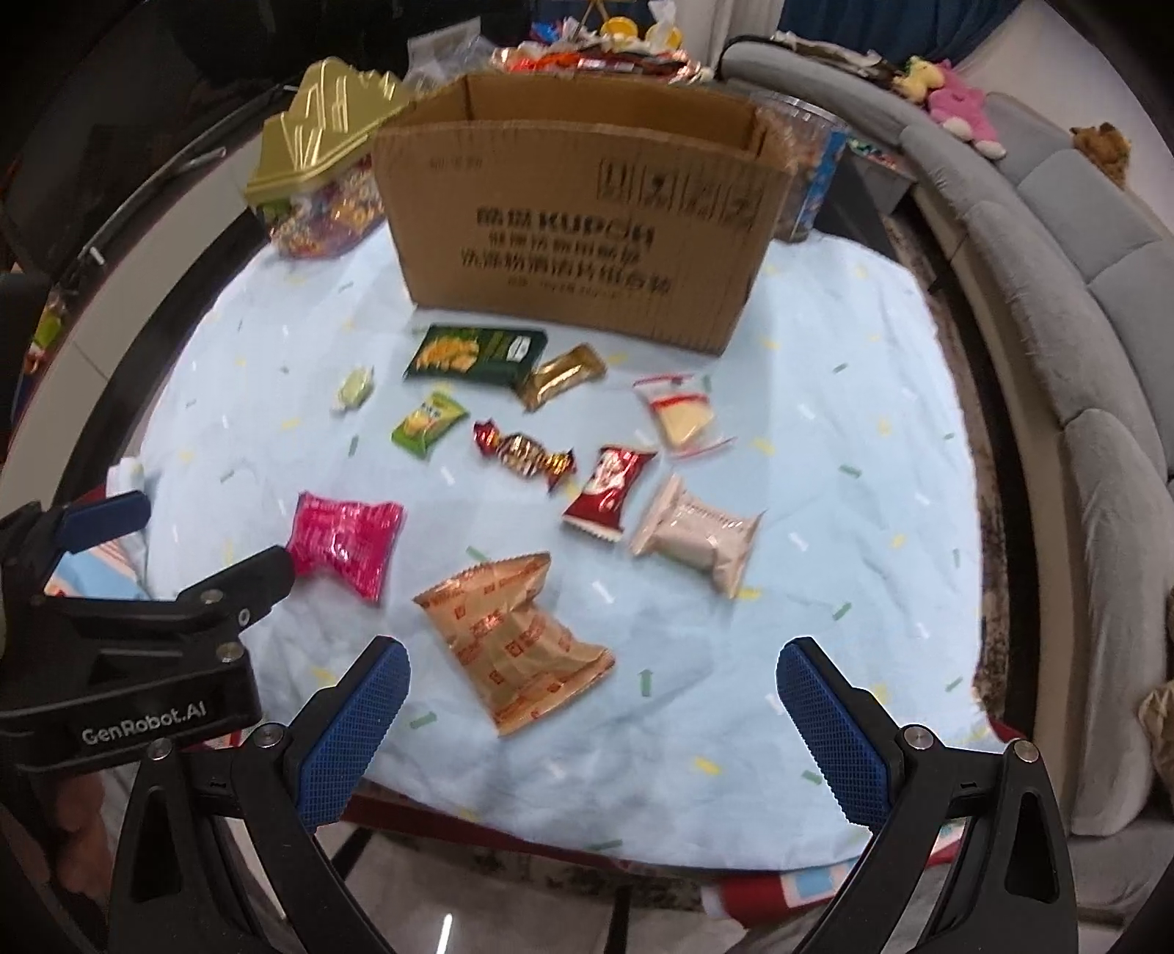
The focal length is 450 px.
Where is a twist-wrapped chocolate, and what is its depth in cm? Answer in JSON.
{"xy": [519, 452], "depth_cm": 24.1}
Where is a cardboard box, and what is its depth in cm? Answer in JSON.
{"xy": [609, 203], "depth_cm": 19.8}
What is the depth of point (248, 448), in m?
0.254
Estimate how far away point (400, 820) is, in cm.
27.6
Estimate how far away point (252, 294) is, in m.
0.316
